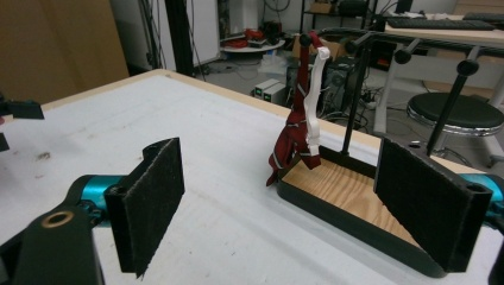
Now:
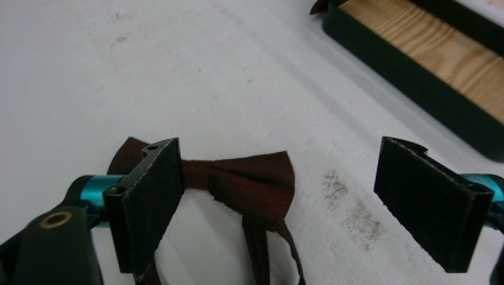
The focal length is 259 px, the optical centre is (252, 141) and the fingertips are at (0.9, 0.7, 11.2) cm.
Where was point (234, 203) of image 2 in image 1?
out of view
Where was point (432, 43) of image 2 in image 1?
[356, 190]
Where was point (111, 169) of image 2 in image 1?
out of view
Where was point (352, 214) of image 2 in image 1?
out of view
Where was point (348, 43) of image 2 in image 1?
[300, 203]
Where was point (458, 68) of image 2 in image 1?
[380, 205]
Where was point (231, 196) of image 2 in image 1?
out of view
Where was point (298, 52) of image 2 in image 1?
[265, 218]
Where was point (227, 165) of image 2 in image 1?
out of view
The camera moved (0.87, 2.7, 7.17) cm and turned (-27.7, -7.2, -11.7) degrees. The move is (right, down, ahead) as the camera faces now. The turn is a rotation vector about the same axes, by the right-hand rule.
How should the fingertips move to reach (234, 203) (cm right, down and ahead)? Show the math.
In image 1: out of view, so can't triangulate
Depth ≈ 15.0 cm
Right of the camera = (x − centre x) × depth / focal length = (234 − 252) × 15.0 / 259 = -1.0 cm
Down from the camera = (y − centre y) × depth / focal length = (203 − 141) × 15.0 / 259 = 3.6 cm
From the fingertips = (right, down, depth) − fingertips = (-1.0, 3.6, 15.0) − (0.9, 0.7, 11.2) = (-1.9, 2.9, 3.8) cm
Is that point where the fingertips would close? no
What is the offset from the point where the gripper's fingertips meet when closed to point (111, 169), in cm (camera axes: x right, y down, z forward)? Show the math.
In image 1: out of view, so can't triangulate
Depth ≈ 17.0 cm
Right of the camera = (x − centre x) × depth / focal length = (111 − 252) × 17.0 / 259 = -9.3 cm
Down from the camera = (y − centre y) × depth / focal length = (169 − 141) × 17.0 / 259 = 1.8 cm
From the fingertips = (right, down, depth) − fingertips = (-9.3, 1.8, 17.0) − (0.9, 0.7, 11.2) = (-10.2, 1.1, 5.8) cm
Is that point where the fingertips would close? no
